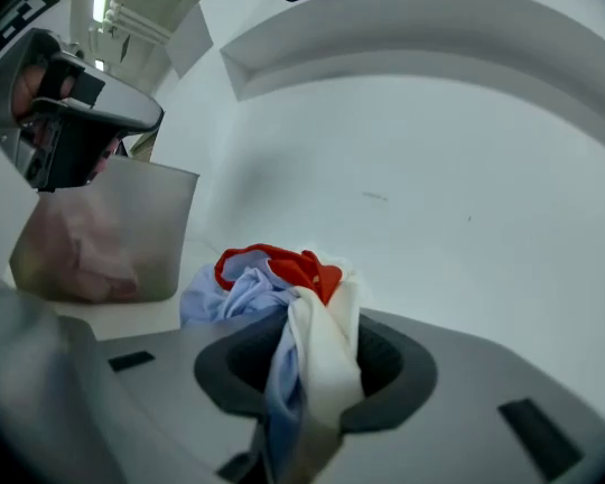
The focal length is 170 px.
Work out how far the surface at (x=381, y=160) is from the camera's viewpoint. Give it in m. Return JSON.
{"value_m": 0.27}

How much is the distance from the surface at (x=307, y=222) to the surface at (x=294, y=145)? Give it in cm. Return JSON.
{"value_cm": 20}

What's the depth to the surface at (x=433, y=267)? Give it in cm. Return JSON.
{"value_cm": 24}

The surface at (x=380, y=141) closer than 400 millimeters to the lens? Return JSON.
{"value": true}

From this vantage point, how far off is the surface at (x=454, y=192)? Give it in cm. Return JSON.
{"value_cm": 21}

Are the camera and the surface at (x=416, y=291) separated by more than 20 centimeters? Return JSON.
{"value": true}

